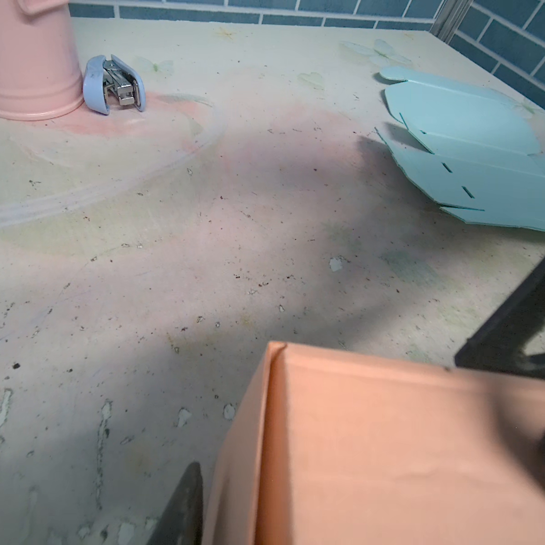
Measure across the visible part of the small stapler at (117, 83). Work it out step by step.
True size ~ 4.9 cm
Edges: (82, 88), (141, 80)
Size in pixels = sqrt((141 - 82)**2 + (88 - 80)**2) = 60 px
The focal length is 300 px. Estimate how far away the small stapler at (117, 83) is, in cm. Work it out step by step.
Depth = focal length * true size / size in pixels = 300 * 4.9 / 60 = 24.5 cm
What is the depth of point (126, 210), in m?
0.221
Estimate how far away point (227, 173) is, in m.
0.263
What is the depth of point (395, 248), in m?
0.250
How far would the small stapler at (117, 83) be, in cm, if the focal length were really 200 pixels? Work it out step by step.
Depth = focal length * true size / size in pixels = 200 * 4.9 / 60 = 16.3 cm
